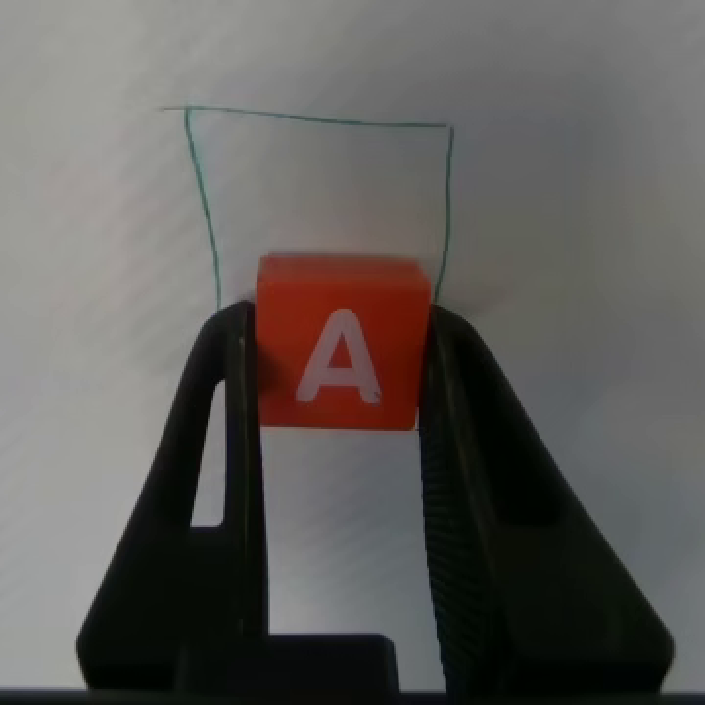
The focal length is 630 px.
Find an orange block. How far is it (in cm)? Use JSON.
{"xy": [339, 302], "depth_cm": 10.6}
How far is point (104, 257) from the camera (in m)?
0.127
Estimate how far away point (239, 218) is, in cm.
12.2
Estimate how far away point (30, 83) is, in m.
0.115
